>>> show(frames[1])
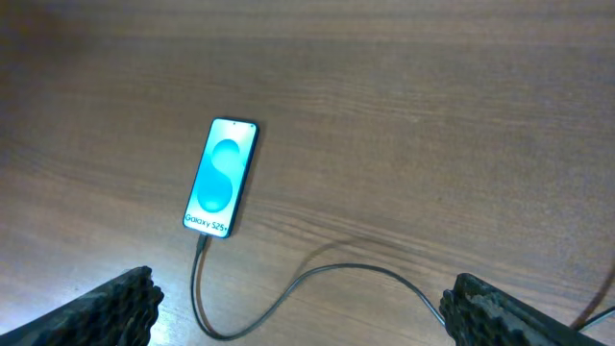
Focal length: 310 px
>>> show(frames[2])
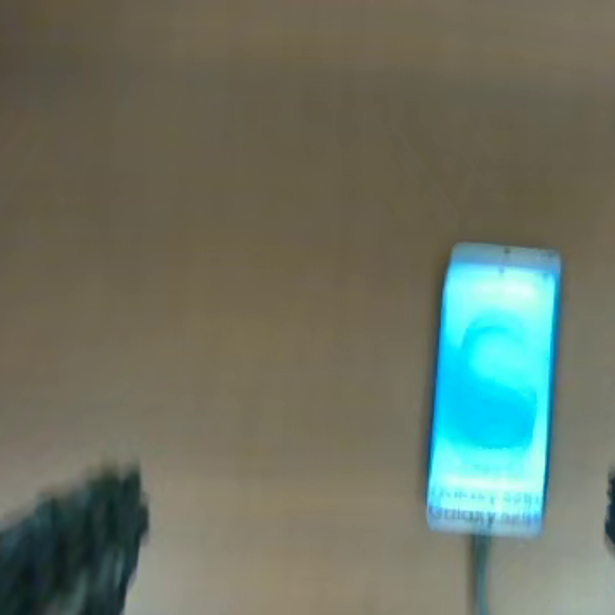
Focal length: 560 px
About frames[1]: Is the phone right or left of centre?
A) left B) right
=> A)
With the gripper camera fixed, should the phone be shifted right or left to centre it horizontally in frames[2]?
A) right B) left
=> B)
